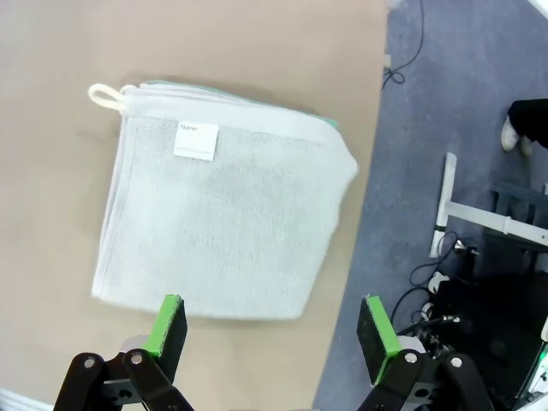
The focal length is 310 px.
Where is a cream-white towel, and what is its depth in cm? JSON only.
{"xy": [223, 197], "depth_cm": 24.6}
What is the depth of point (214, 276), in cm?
25.4
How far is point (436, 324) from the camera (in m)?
1.295
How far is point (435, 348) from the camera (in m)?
1.329
